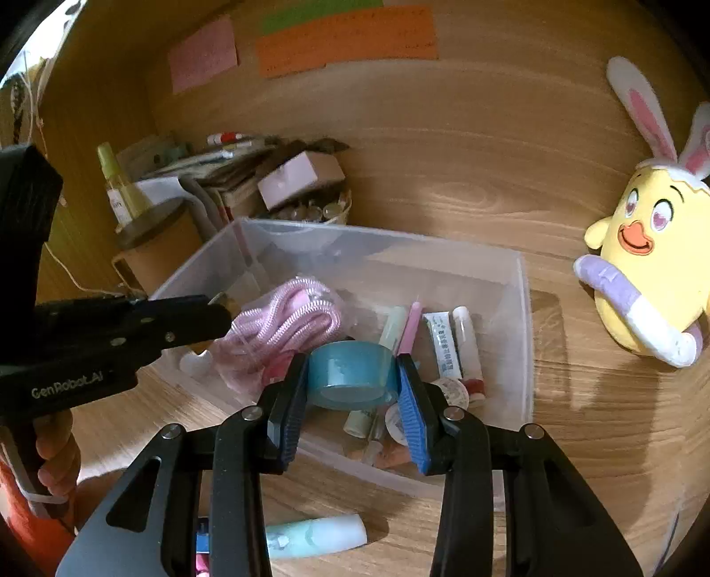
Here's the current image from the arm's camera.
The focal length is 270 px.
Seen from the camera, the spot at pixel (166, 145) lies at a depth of 0.337 meters.
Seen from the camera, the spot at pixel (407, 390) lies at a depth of 0.096 meters.
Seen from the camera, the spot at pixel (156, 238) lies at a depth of 0.204 meters.
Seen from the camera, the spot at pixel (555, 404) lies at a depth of 0.153 meters.
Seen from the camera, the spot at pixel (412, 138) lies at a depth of 0.254 meters.
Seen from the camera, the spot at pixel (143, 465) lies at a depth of 0.048 meters.
